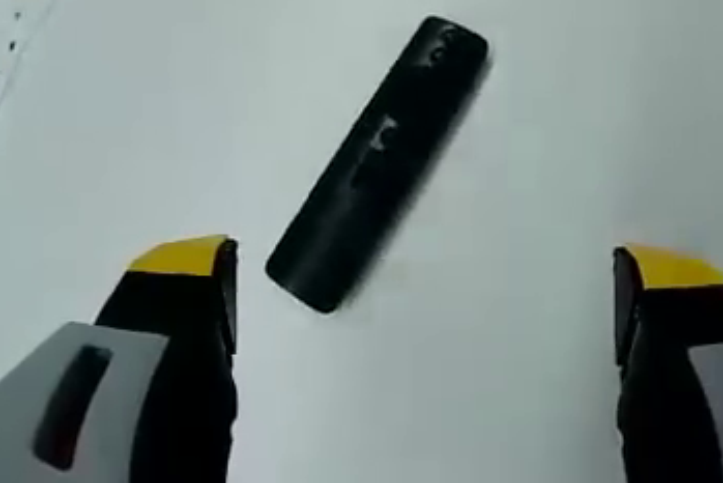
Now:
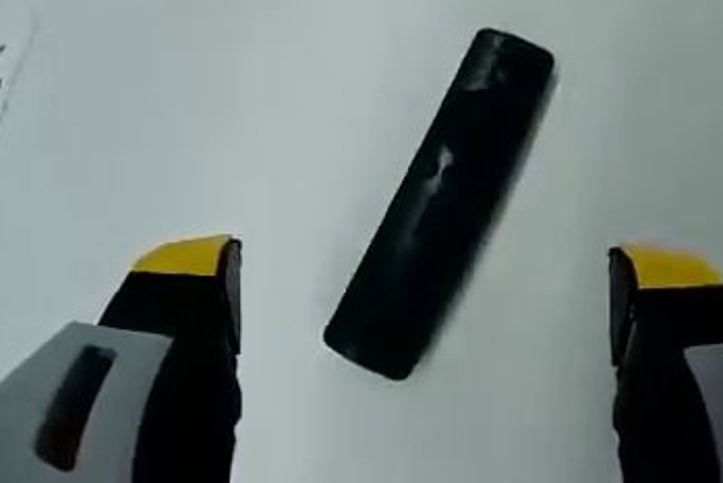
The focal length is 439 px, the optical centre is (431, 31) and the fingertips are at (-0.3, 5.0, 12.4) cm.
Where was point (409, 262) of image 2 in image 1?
[345, 208]
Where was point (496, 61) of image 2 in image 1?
[438, 43]
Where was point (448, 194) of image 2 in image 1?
[385, 153]
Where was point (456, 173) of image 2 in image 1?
[394, 135]
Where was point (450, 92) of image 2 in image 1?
[395, 66]
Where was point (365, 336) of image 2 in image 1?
[301, 270]
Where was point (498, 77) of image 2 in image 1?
[437, 57]
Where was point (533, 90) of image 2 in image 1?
[468, 70]
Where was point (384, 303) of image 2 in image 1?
[320, 243]
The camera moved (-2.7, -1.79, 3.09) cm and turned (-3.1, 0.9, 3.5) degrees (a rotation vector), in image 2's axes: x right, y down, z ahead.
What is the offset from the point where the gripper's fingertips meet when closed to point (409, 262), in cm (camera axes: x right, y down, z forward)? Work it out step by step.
In image 1: (345, 208)
Lens distortion: too large to triangulate
Depth by eye ≈ 14.7 cm
Right of the camera ≈ -0.8 cm
Down from the camera ≈ 8.5 cm
Offset = (right, down, depth) − fingertips = (-0.8, 8.5, 14.7) − (-0.3, 5.0, 12.4) = (-0.5, 3.5, 2.3) cm
Would closing now pinch that exact spot? no
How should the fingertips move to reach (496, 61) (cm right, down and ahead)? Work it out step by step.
In image 1: (438, 43)
Lens distortion: small
Without the rotation = (438, 43) rotated by (3.1, -0.9, -3.5) degrees = (431, 19)
Shift in x = 431 − 496 = -65 px
Pixels from centre = 431 − 431 = 0 px
Depth = (focal length × move right − pixels from centre × move ahead) / shift = (439 × (-2.7) − 0 × 3.09) / (-65) = (-1185.3 − 0) / (-65) = -1185.3 / (-65) = 18.2 cm
Right of the camera = (x − centre x) × depth / focal length = (496 − 431) × 18.2 / 439 = 2.7 cm
Down from the camera = (y − centre y) × depth / focal length = (61 − 31) × 18.2 / 439 = 1.2 cm
Offset = (right, down, depth) − fingertips = (2.7, 1.2, 18.2) − (-0.3, 5.0, 12.4) = (3.0, -3.8, 5.8) cm
Would closing now pinch that exact spot? no
